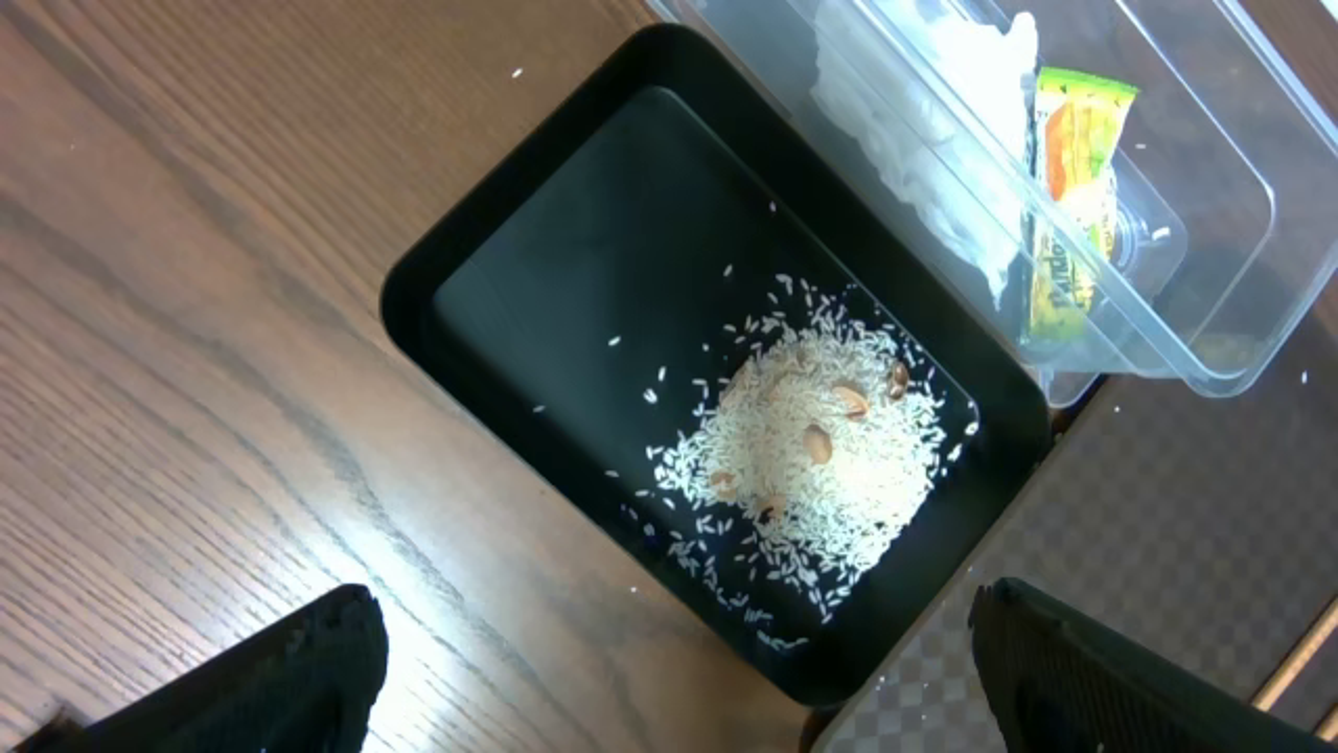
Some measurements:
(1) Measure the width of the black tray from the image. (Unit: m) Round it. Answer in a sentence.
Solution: It's about 0.19 m across.
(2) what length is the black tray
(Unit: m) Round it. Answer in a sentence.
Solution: It's about 0.28 m long.
